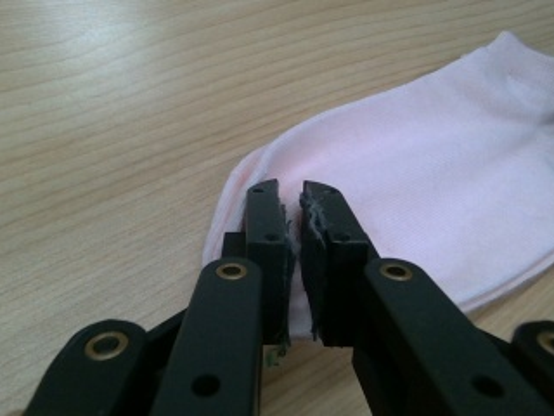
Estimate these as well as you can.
The spot at x=442, y=198 is how far from the camera? Measure in inches. Number only.
=> 4.9
closer one? the sock at x=440, y=174 / the spot at x=440, y=84
=> sock at x=440, y=174
Check if the spot at x=459, y=264 is closer to camera than the spot at x=418, y=134.
=> Yes.
What depth does the camera see the spot at x=468, y=262 at? Measure in inches. Number only.
=> 4.3
The spot at x=108, y=89 is how far from the camera? Measure in inches. Number only.
=> 5.1
The spot at x=444, y=16 is how far from the camera? Measure in inches. Number only.
=> 8.3
What is the distance between the sock at x=440, y=174 and the spot at x=468, y=262, measured point to point? Measure in inches. Number only.
=> 1.3
